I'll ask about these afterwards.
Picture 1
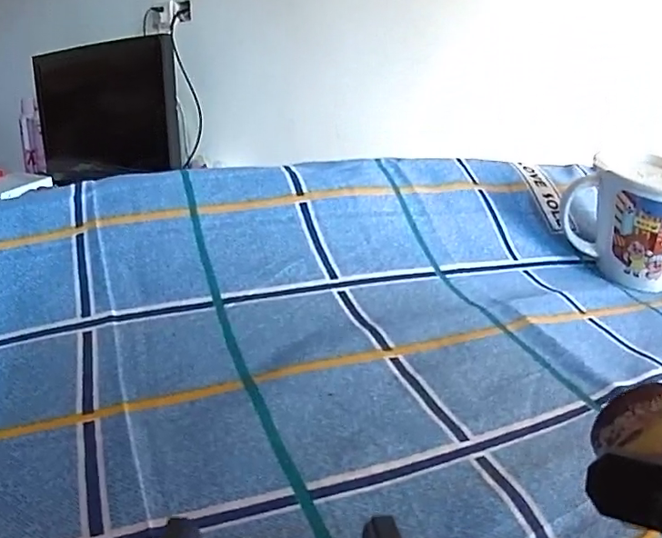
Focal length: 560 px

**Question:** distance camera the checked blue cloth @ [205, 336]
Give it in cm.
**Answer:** 29.8 cm

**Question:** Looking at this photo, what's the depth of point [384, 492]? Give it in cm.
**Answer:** 19.8 cm

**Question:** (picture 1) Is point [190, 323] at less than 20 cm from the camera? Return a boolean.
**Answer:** false

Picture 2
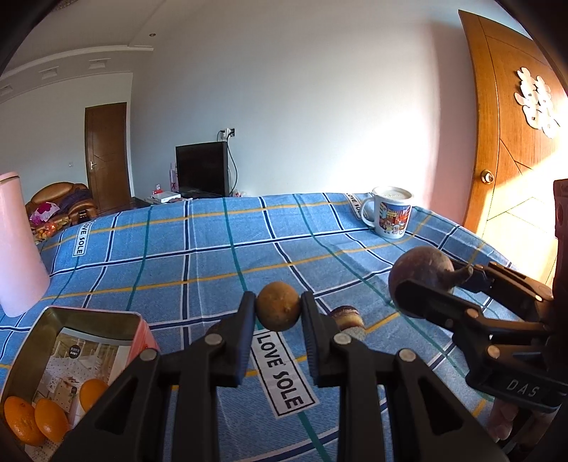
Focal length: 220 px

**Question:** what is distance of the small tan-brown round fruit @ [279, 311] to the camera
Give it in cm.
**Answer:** 10.6 cm

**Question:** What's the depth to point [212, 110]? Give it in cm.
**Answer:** 162.2 cm

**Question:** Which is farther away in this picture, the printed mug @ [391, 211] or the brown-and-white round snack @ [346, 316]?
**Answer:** the printed mug

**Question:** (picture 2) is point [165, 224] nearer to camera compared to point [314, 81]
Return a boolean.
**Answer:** true

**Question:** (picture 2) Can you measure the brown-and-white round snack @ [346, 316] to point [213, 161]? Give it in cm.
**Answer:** 164.5 cm

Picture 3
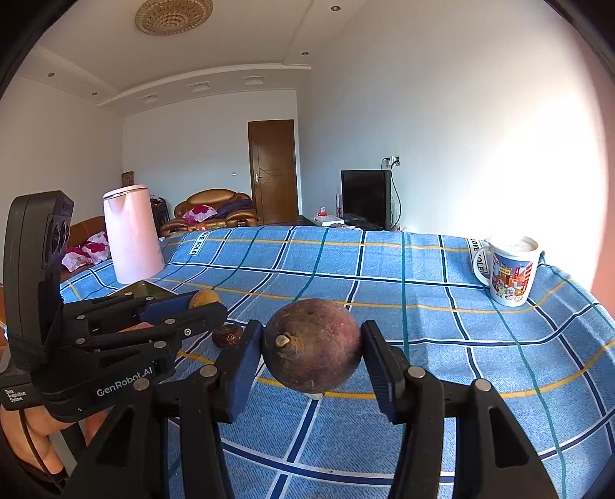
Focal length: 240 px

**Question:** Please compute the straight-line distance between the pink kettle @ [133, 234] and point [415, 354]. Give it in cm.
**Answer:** 55.9 cm

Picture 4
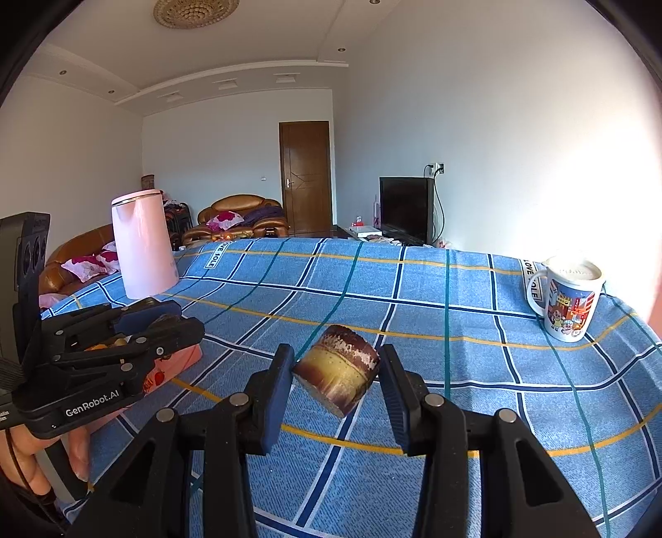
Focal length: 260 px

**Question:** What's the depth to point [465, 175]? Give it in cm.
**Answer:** 127.0 cm

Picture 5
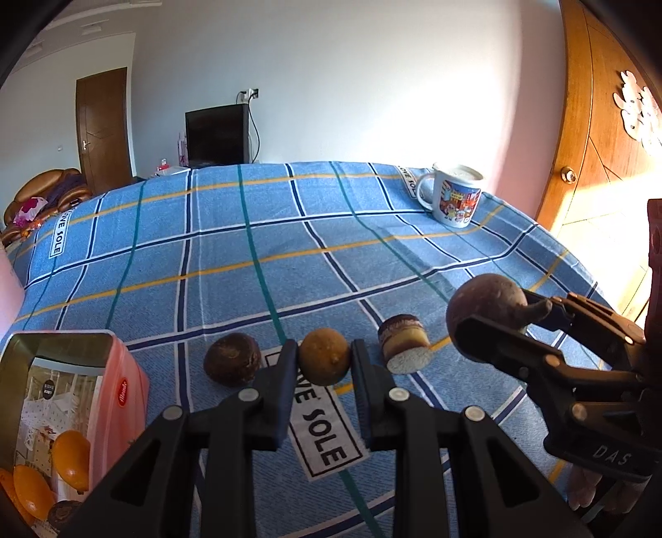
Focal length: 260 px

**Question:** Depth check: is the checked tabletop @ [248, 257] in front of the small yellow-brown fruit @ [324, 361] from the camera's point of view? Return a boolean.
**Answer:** false

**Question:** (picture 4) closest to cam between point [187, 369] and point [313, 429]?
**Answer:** point [313, 429]

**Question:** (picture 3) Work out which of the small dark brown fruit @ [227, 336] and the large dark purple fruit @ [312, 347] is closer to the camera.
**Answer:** the large dark purple fruit

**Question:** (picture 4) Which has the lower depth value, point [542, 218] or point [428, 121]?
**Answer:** point [542, 218]

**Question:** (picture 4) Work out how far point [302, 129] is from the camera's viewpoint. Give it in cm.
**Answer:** 383.8 cm

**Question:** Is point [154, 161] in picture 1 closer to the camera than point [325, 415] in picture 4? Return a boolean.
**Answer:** false

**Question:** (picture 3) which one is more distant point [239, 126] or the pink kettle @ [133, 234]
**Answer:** point [239, 126]

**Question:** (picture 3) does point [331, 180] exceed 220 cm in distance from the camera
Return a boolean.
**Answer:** true

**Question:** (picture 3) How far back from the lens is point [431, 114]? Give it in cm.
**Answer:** 109.5 cm

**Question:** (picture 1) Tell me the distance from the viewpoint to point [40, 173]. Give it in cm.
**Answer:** 204.8 cm

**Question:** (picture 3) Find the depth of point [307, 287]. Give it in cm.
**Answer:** 37.9 cm

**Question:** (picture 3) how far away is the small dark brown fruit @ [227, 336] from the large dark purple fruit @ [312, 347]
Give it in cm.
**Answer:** 17.5 cm

